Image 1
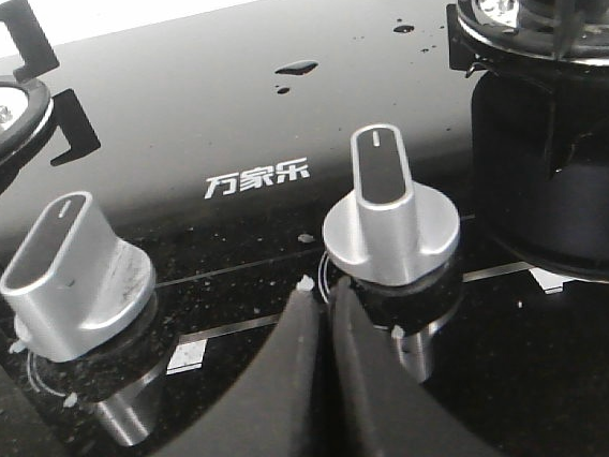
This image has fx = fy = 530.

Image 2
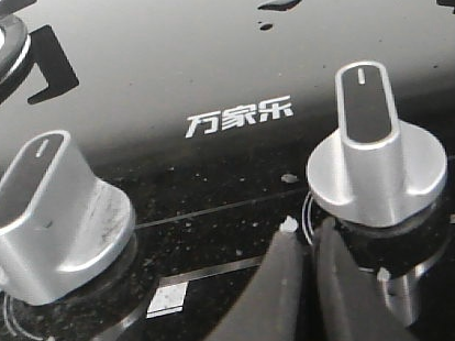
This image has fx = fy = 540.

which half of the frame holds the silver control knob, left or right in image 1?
Left.
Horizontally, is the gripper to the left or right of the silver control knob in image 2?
Right.
